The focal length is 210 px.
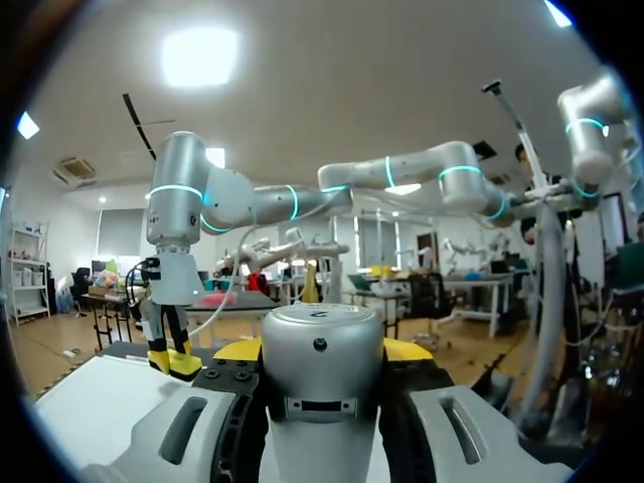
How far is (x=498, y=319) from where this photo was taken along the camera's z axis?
2.177 meters

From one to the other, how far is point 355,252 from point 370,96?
11.832ft

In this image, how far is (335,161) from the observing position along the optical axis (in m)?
3.177

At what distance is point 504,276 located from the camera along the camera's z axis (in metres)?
2.549

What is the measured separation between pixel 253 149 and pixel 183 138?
2815mm

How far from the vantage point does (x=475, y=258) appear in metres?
3.193

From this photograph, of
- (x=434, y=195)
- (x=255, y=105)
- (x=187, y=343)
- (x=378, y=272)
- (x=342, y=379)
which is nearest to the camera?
(x=342, y=379)

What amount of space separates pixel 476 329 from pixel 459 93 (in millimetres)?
3033

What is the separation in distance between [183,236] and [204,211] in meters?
0.085

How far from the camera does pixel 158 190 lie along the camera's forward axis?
24.3cm

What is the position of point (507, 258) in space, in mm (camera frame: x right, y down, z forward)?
(3239, 170, 2807)

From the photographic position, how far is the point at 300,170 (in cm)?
344.2

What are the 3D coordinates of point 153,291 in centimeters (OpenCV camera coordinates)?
(-25.1, 6.2, 22.9)

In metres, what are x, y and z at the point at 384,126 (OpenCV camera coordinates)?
(0.706, -1.491, 2.226)

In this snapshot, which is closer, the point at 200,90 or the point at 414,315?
the point at 200,90

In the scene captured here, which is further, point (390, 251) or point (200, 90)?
point (390, 251)

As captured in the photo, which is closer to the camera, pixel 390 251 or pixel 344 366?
pixel 344 366

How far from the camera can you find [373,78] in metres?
1.478

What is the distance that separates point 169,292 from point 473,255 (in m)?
4.175

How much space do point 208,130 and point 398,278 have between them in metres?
3.926

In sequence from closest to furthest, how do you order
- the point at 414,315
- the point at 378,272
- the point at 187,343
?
1. the point at 187,343
2. the point at 414,315
3. the point at 378,272

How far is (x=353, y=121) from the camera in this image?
2.169 m

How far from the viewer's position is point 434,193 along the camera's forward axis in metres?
3.883
